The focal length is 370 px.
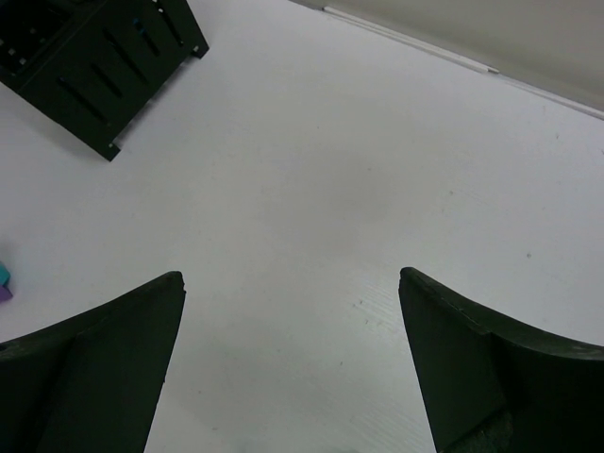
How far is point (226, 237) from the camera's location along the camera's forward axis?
15.44 inches

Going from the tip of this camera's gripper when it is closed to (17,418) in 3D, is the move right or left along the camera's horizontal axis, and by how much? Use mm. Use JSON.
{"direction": "left", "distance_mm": 44}

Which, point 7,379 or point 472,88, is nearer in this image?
point 7,379

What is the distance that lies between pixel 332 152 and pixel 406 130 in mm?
83

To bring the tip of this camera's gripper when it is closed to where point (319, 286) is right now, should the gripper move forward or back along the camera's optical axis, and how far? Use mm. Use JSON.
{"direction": "forward", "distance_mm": 217}

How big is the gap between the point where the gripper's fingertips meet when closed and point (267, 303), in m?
0.227

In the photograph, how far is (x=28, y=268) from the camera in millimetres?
409

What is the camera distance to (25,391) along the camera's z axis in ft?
0.213

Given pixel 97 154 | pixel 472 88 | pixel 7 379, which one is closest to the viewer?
pixel 7 379

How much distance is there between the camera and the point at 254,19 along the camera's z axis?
18.65 inches

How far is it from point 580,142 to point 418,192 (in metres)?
0.174

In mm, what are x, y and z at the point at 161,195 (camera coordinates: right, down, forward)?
(-159, -37, 415)

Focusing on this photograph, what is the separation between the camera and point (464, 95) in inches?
16.04

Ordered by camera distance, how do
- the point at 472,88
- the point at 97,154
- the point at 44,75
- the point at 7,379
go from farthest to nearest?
the point at 97,154 > the point at 472,88 > the point at 44,75 > the point at 7,379

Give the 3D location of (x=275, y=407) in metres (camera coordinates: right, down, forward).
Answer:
(-0.026, 0.163, 0.339)

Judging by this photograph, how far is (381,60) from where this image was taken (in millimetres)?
433

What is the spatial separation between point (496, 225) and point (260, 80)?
308 millimetres

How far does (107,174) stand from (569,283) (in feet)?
1.629

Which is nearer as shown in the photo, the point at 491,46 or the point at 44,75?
the point at 44,75

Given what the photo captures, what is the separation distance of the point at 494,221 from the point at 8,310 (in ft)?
1.693

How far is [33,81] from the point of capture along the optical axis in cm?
31.8

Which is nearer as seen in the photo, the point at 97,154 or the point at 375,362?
the point at 375,362

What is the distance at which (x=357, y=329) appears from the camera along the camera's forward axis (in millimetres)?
350

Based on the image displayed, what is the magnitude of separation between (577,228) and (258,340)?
0.324 m

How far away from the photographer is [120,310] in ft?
0.332

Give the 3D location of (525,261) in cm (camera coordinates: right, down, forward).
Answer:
(20.9, 3.1, 35.0)

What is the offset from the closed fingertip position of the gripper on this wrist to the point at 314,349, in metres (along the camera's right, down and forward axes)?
(0.015, 0.094, 0.201)
